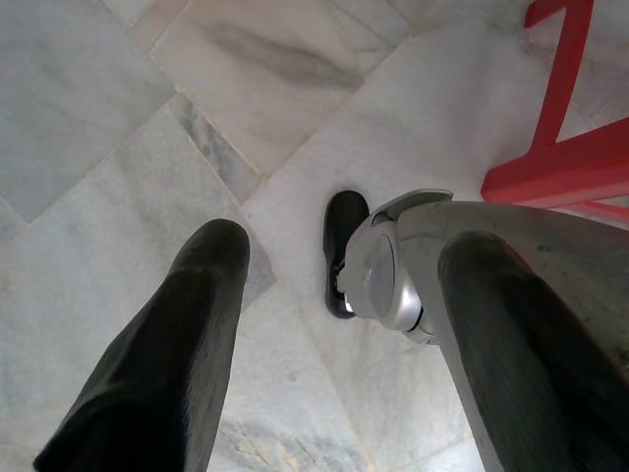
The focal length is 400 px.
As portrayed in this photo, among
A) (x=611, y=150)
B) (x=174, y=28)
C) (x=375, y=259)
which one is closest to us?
(x=375, y=259)

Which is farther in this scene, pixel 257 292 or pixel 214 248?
pixel 257 292

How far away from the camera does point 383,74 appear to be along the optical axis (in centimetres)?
63.6

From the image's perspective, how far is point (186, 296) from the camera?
68mm

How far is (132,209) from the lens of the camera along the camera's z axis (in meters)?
0.638

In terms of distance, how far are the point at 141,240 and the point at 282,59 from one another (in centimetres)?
36.3

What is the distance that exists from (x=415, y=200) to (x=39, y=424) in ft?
2.334

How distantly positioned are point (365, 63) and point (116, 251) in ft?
1.623

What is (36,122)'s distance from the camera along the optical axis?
629mm

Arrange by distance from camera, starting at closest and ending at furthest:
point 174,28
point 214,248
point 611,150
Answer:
point 214,248, point 611,150, point 174,28

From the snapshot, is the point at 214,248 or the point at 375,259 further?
the point at 375,259

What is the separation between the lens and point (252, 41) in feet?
2.066

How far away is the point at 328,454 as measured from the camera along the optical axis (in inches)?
25.74

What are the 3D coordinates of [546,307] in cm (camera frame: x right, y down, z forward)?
(3.9, 1.2, 6.8)

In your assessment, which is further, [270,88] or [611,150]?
[270,88]

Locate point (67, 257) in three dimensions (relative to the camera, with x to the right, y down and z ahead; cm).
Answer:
(-39.8, 3.2, 64.0)

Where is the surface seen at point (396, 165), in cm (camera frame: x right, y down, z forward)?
(12.6, -11.3, 64.1)

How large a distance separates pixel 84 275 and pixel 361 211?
0.452 m

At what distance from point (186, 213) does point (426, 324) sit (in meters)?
0.486

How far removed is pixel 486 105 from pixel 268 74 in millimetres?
350

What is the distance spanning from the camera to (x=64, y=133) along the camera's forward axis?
2.069ft

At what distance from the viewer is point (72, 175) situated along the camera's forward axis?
634mm

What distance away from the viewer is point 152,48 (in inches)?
24.68
